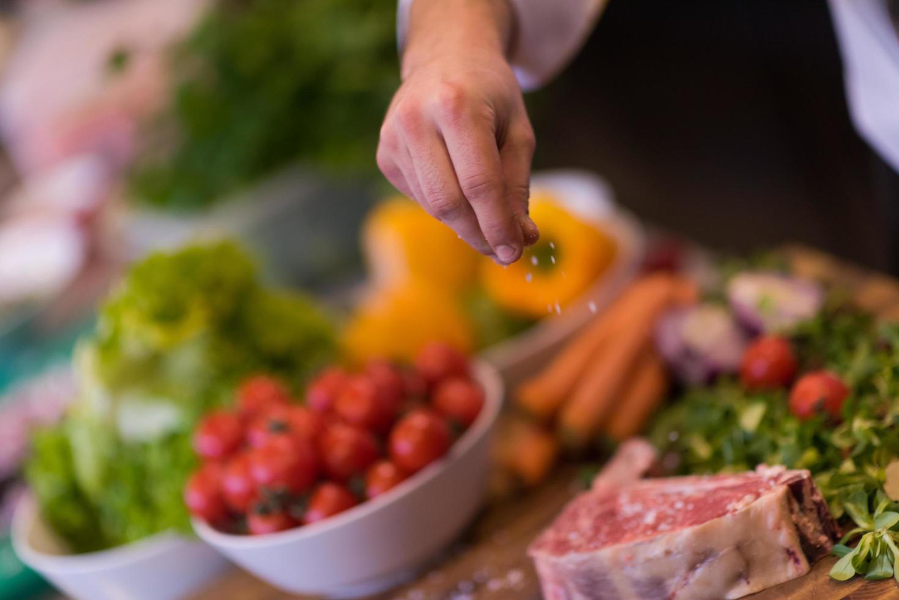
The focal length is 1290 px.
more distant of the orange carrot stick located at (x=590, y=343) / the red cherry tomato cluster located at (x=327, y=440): The orange carrot stick.
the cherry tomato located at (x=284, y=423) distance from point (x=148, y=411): 139 millimetres.
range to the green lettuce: 852 millimetres.
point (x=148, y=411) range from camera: 847 millimetres.
